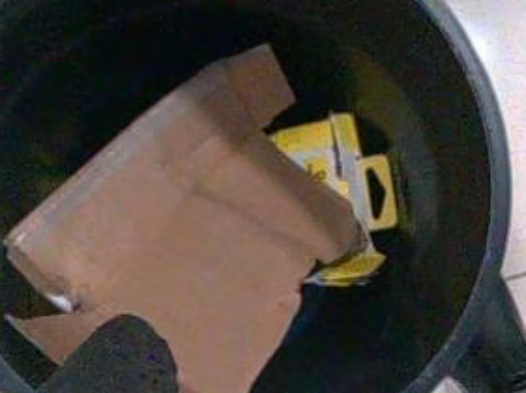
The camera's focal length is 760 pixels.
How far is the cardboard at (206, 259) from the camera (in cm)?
39.8
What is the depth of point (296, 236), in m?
0.426
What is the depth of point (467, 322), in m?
0.346
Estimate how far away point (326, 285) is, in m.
0.446
